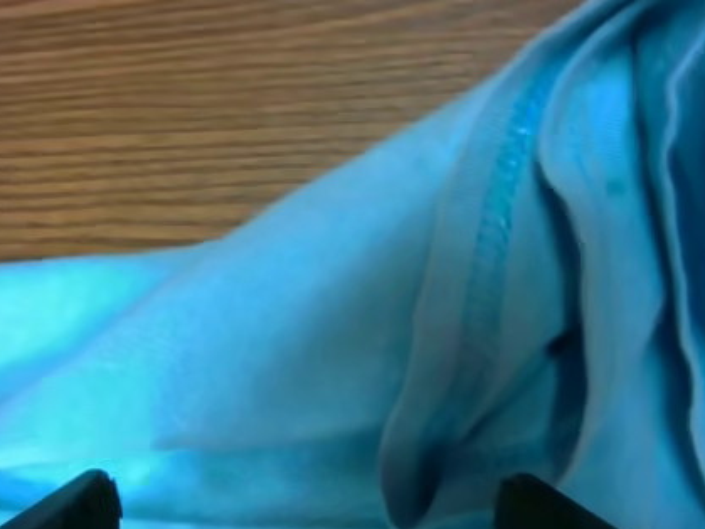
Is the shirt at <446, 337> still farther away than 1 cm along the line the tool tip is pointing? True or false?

True.

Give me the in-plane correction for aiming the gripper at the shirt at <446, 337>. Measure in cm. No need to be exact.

right 3 and up 2

